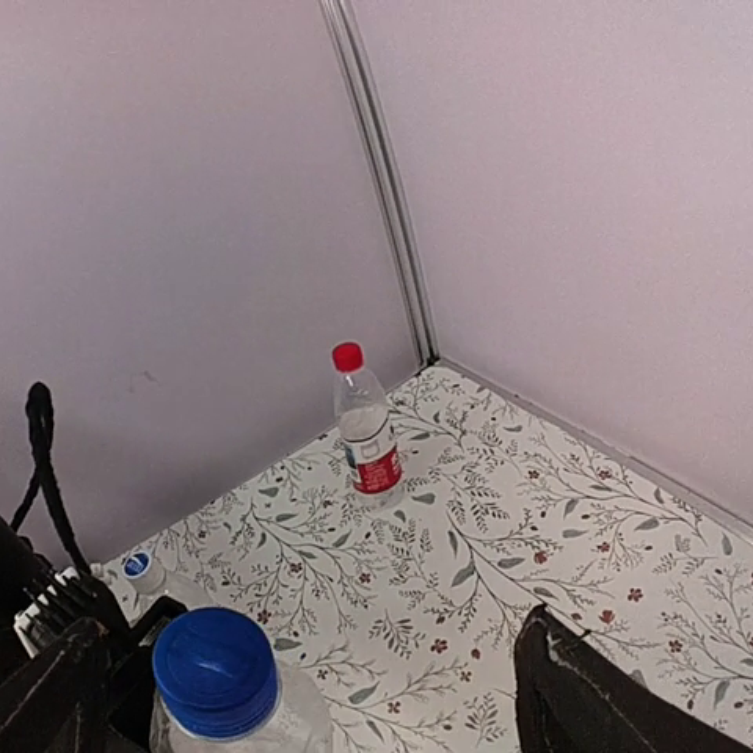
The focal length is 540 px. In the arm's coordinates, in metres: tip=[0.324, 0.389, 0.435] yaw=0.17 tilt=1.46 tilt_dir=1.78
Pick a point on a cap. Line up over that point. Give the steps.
Cap: at (215, 672)
Where the gripper would land: below the image
Error right in the image ≈ -0.028 m
Error up in the image ≈ 0.005 m
Image right, in the arm's axes = (cos(yaw), sin(yaw)) = (cos(0.17), sin(0.17)) = (0.986, 0.169)
Image up, in the arm's axes = (-sin(yaw), cos(yaw)) = (-0.169, 0.986)
Move = error right × image right + error up × image up = -0.028 × (0.986, 0.169) + 0.005 × (-0.169, 0.986) = (-0.028, 0.000) m
New position = tip + move = (0.324, 0.389) + (-0.028, 0.000) = (0.296, 0.389) m
Length of the move = √((-0.028)² + 0.000²) = 0.028 m
Lined up before moving (within 0.02 m)? 0.028 ≥ 0.02, so no
